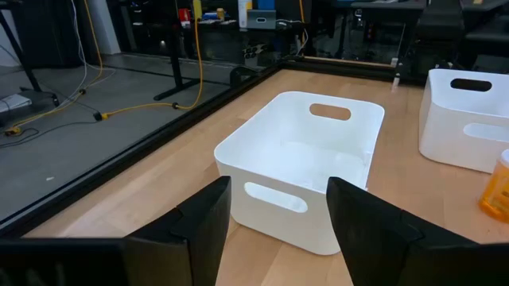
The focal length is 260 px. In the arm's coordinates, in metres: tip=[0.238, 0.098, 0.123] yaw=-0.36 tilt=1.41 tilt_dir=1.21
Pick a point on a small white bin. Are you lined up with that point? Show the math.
Small white bin: pixel (292, 148)
Spot straight below the gripper: below the image
Error right in the image ≈ 0.043 m
Error up in the image ≈ 0.252 m
Image right, in the arm's axes = (cos(yaw), sin(yaw)) = (cos(-0.36), sin(-0.36)) = (0.936, -0.352)
Image up, in the arm's axes = (-sin(yaw), cos(yaw)) = (0.352, 0.936)
Move = error right × image right + error up × image up = 0.043 × (0.936, -0.352) + 0.252 × (0.352, 0.936) = (0.129, 0.221) m
New position = tip + move = (0.238, 0.098) + (0.129, 0.221) = (0.367, 0.319) m
Distance to move = √(0.129² + 0.221²) = 0.256 m
Lined up (within 0.02 m)? 0.256 ≥ 0.02, so no
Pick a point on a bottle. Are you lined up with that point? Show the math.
Bottle: pixel (494, 202)
Spot straight below the gripper: below the image
Error right in the image ≈ 0.241 m
Error up in the image ≈ 0.121 m
Image right, in the arm's axes = (cos(yaw), sin(yaw)) = (cos(-0.36), sin(-0.36)) = (0.936, -0.352)
Image up, in the arm's axes = (-sin(yaw), cos(yaw)) = (0.352, 0.936)
Move = error right × image right + error up × image up = 0.241 × (0.936, -0.352) + 0.121 × (0.352, 0.936) = (0.268, 0.028) m
New position = tip + move = (0.238, 0.098) + (0.268, 0.028) = (0.506, 0.126) m
Distance to move = √(0.268² + 0.028²) = 0.269 m
Lined up (within 0.02 m)? 0.269 ≥ 0.02, so no
